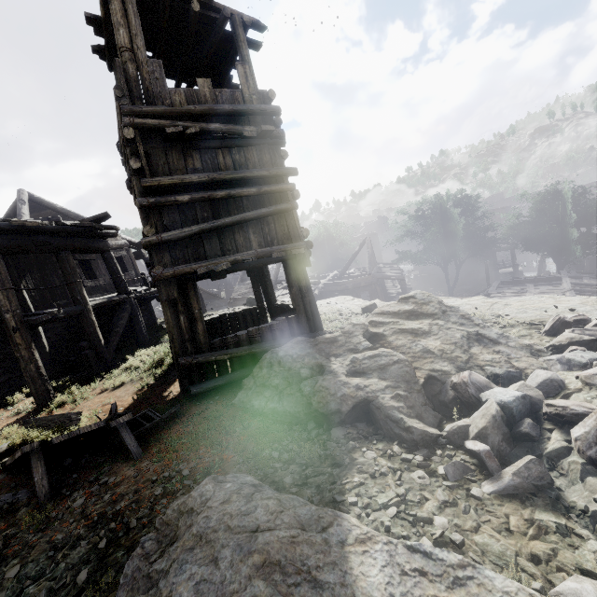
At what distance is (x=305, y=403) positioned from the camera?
5.05 metres

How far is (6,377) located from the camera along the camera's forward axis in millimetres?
9234

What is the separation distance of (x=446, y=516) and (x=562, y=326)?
552cm

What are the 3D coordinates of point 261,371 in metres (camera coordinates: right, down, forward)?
(-0.76, 1.52, 6.18)

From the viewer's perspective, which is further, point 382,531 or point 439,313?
point 439,313

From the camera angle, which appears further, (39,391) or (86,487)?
(39,391)

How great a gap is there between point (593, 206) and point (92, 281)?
39627mm

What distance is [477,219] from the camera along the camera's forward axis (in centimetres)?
3431

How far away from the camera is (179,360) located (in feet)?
21.4

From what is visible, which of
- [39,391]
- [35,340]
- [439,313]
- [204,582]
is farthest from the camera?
[35,340]

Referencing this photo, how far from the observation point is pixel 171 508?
2.95 metres

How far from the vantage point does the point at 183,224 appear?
21.7 ft

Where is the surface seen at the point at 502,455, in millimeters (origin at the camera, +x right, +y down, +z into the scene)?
(2353, 1814, 3445)

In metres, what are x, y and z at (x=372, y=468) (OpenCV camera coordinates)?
(0.92, 2.12, 3.72)

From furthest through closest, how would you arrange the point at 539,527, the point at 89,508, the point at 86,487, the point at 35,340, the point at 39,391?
the point at 35,340
the point at 39,391
the point at 86,487
the point at 89,508
the point at 539,527

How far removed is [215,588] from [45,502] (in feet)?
12.9

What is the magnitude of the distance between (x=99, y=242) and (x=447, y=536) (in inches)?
526

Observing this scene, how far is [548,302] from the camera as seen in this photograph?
27.3ft

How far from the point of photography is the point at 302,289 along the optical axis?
26.5 feet

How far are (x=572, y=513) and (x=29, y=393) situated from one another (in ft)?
42.8

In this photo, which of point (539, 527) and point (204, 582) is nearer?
point (204, 582)

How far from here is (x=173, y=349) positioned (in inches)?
268

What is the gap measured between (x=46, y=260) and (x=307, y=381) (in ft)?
40.0
